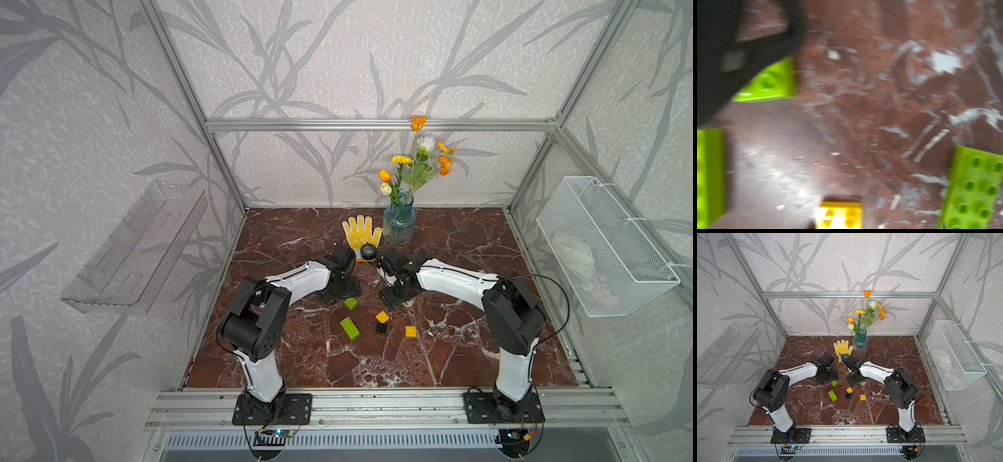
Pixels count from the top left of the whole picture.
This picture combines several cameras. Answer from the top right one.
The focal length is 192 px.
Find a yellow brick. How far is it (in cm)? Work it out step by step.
Pixel: (838, 226)
Opposite edges: (815, 225), (862, 226)
Size in pixels = √((862 - 815)² + (226 - 225)²) = 47 px
True size ≈ 3.5 cm
Depth = focal length · true size / size in pixels = 192 · 3.5 / 47 = 14.3 cm
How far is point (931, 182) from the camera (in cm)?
14.8
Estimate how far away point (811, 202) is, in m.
0.150
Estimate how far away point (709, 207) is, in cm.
13.4
